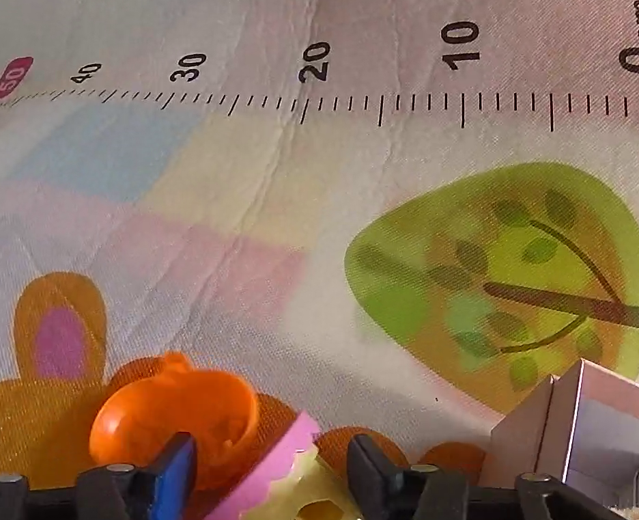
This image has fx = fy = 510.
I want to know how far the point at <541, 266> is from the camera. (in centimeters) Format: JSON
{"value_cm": 23.8}
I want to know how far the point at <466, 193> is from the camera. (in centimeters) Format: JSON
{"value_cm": 25.9}
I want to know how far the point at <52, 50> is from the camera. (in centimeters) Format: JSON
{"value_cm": 40.2}
